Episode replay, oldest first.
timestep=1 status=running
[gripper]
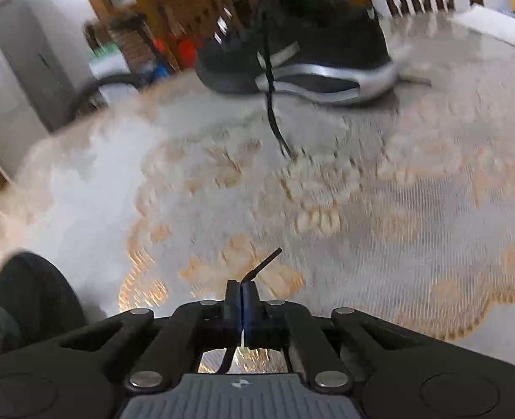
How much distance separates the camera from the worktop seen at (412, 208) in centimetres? 21.6 centimeters
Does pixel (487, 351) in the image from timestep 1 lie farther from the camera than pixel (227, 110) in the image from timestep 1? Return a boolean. false
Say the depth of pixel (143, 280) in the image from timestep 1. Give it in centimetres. 23.8 centimeters
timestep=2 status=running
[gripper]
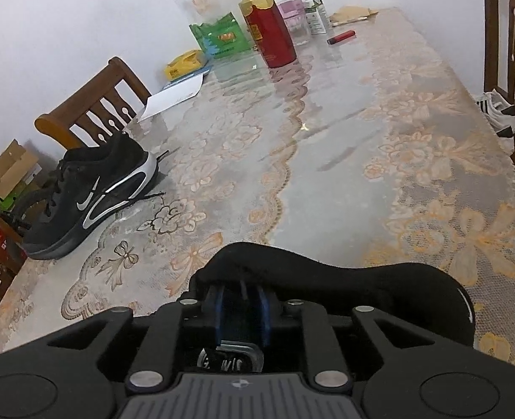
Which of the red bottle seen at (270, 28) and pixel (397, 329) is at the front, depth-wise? pixel (397, 329)
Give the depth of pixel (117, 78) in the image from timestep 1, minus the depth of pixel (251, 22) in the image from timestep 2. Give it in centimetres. 66.2 centimeters
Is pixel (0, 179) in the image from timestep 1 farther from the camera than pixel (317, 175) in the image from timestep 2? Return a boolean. true
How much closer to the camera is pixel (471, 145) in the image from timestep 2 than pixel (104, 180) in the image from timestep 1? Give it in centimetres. 6.9 centimeters
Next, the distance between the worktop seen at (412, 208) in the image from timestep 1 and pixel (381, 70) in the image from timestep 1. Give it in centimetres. 16.6 centimeters
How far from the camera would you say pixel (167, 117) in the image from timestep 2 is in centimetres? 75.5 centimeters
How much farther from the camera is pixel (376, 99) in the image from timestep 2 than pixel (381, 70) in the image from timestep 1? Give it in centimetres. 14.3 centimeters
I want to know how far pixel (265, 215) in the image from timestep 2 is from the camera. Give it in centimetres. 35.3 centimeters
